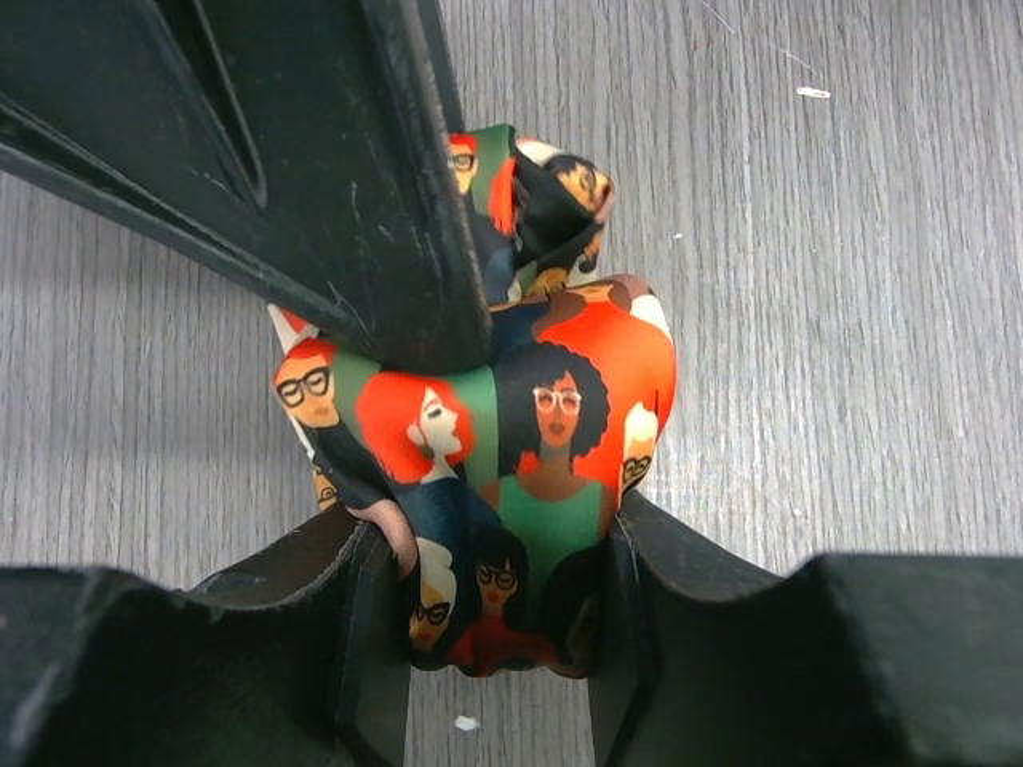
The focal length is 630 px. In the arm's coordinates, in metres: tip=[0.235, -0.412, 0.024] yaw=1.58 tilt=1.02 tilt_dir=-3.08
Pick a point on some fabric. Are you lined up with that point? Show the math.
Fabric: pixel (491, 472)
Where the gripper would land if lowered vertically: (498, 463)
Error right in the image ≈ 0.004 m
Error up in the image ≈ -0.002 m
Image right, in the arm's axes = (cos(yaw), sin(yaw)) = (cos(1.58), sin(1.58)) = (-0.009, 1.000)
Image up, in the arm's axes = (-sin(yaw), cos(yaw)) = (-1.000, -0.009)
Move = error right · image right + error up · image up = 0.004 · (-0.009, 1.000) + (-0.002) · (-1.000, -0.009) = (0.002, 0.004) m
Goal = tip + move = (0.235, -0.412) + (0.002, 0.004) = (0.237, -0.408) m
Length of the move = √(0.002² + 0.004²) = 0.004 m
Lined up (within 0.02 m)? 0.004 < 0.02, so yes
